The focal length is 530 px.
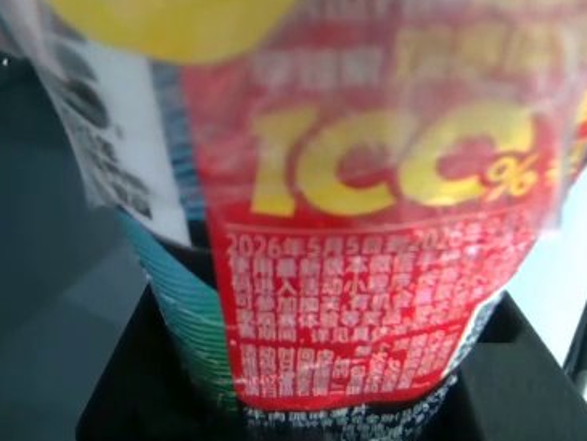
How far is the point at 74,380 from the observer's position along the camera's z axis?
23.7 centimetres

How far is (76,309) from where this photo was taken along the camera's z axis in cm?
25.7

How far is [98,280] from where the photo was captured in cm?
27.1

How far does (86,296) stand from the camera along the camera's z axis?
0.263 metres

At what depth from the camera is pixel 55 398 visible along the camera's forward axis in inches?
8.99

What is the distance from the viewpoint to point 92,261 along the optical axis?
0.277 meters
